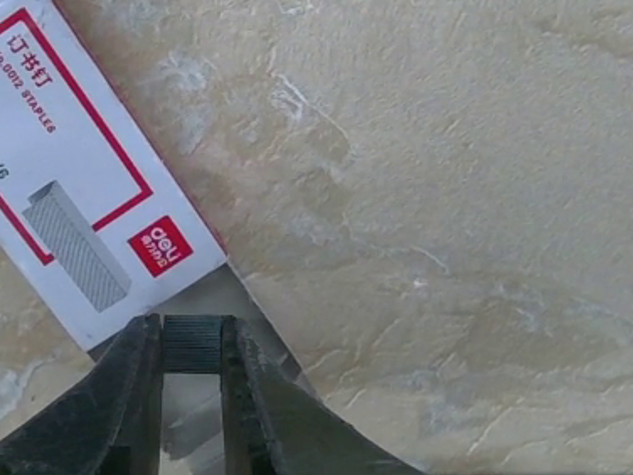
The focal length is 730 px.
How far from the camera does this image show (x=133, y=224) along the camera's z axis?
143 mm

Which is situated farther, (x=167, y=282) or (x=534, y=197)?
(x=534, y=197)

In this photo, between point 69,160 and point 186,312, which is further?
point 186,312

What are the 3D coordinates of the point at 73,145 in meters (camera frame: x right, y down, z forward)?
(-0.047, -0.018, 0.136)

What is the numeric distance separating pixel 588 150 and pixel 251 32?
8.3 cm

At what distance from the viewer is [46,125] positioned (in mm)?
134

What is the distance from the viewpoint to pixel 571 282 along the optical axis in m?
0.19

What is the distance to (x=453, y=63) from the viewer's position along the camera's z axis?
0.546 ft

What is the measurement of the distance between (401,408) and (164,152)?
0.289ft

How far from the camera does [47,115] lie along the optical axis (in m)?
0.13

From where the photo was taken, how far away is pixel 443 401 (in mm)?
192

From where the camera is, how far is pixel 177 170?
15.8 centimetres

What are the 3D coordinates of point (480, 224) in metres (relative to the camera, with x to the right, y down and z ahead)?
(0.037, -0.003, 0.179)

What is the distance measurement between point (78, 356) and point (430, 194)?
0.09m

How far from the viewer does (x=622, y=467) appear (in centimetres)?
21.2

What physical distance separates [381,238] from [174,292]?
0.169ft

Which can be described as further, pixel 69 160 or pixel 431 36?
pixel 431 36

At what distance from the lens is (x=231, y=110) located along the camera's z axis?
157mm

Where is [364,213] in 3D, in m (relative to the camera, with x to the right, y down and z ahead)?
(0.010, -0.006, 0.171)

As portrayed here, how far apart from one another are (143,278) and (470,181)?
79 millimetres

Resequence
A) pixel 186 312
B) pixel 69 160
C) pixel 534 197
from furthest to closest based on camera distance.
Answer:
pixel 534 197, pixel 186 312, pixel 69 160

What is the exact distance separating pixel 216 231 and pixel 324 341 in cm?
3.9

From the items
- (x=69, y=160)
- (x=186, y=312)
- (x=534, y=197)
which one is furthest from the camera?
(x=534, y=197)
